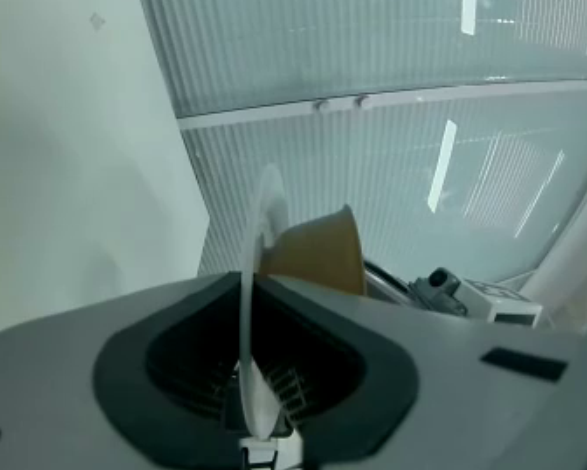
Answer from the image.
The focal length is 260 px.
Q1. Check the photo: how much farther is the point at (409, 241) than the point at (360, 84)?
A1. 47.7 cm

Q2. Find the distance between the point at (453, 25) and the camera.
A2. 45.8 cm

Q3. Of the point at (121, 145) and the point at (364, 82), is the latter farther from the camera? Write 1 for yes and 0 for no.
A3. 1

Q4. From where this photo was taken, how far away is the point at (434, 144)?
A4. 70.6 cm

Q5. How long would a straight line from the point at (453, 25) to the point at (364, 82) be?
A5. 26.4 cm

Q6. Q: distance between the point at (409, 241) and the point at (121, 145)?
A6. 101.2 cm

